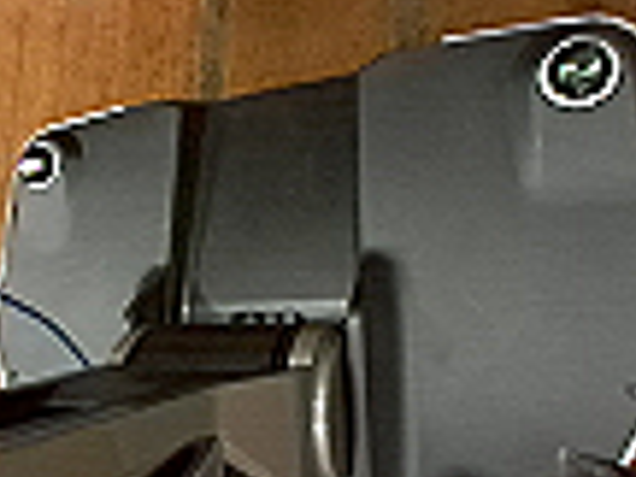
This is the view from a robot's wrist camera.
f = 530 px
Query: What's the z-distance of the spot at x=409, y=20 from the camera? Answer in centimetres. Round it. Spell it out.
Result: Seventy-four centimetres.
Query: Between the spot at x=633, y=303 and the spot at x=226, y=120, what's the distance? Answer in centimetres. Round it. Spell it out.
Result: Forty-one centimetres.
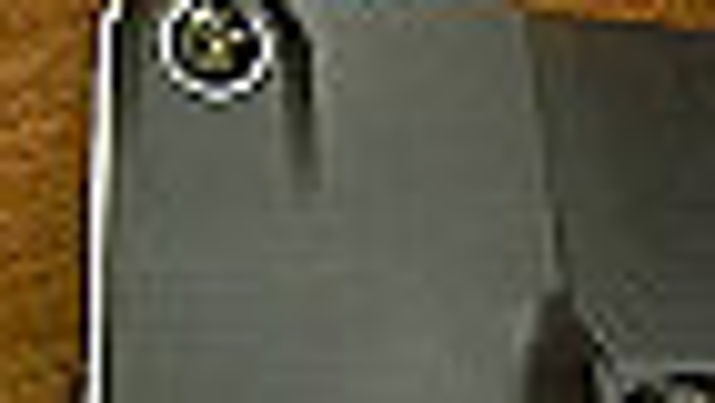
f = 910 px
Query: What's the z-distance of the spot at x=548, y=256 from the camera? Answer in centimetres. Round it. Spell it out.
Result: Forty-five centimetres.
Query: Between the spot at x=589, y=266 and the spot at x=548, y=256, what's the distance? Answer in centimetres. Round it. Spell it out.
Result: Five centimetres.
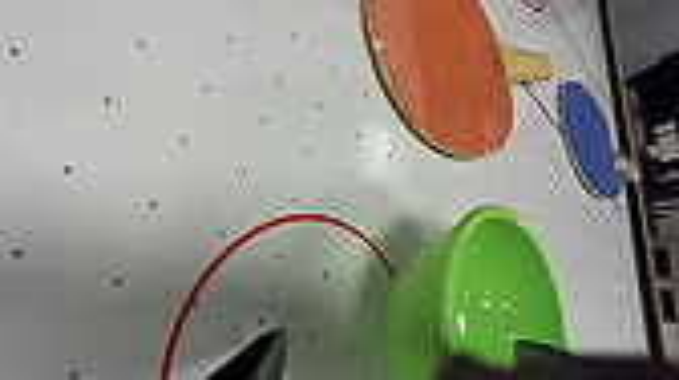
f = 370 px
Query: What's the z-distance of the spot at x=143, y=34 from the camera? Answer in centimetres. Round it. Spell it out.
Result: Thirteen centimetres.
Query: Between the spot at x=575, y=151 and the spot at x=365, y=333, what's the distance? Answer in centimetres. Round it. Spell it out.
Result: Thirty-seven centimetres.
